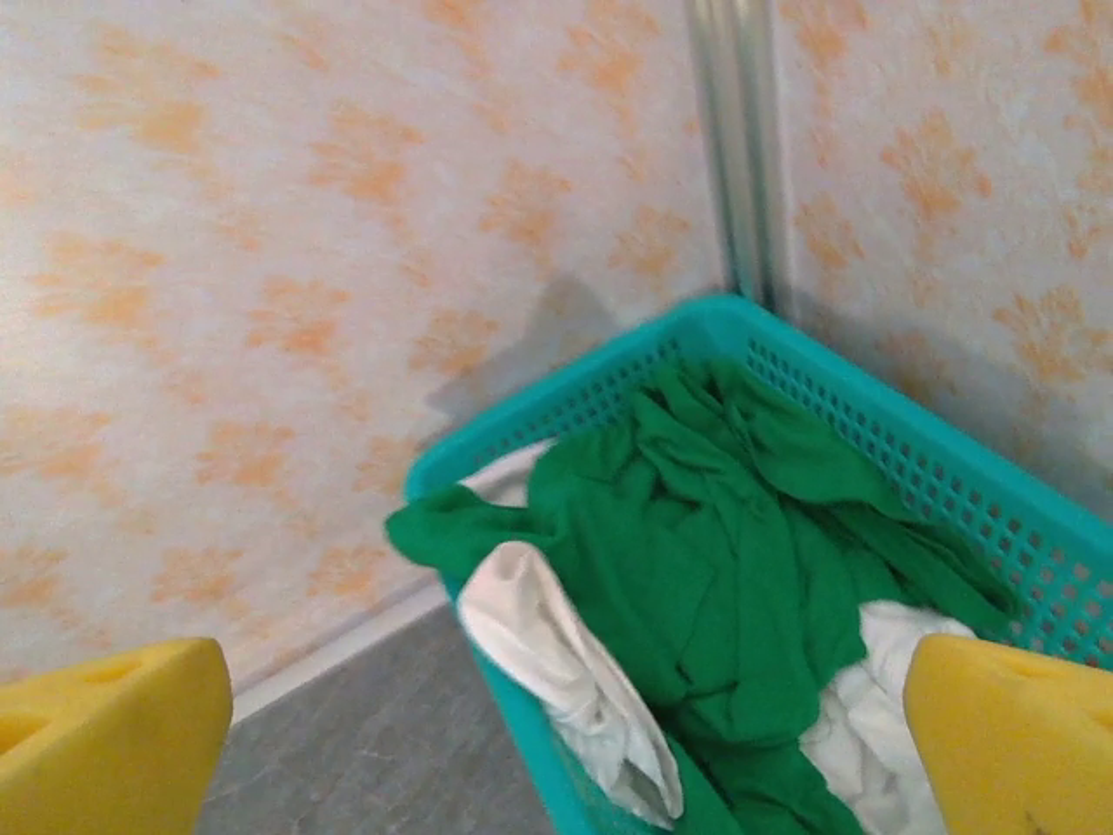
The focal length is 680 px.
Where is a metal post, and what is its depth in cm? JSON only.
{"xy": [731, 138], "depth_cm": 40.6}
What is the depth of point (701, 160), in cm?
42.8
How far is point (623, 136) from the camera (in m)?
0.396
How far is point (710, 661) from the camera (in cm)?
34.0
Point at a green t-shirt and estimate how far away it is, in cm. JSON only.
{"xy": [731, 574], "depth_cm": 37.9}
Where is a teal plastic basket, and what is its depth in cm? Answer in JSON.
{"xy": [576, 409], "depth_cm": 46.4}
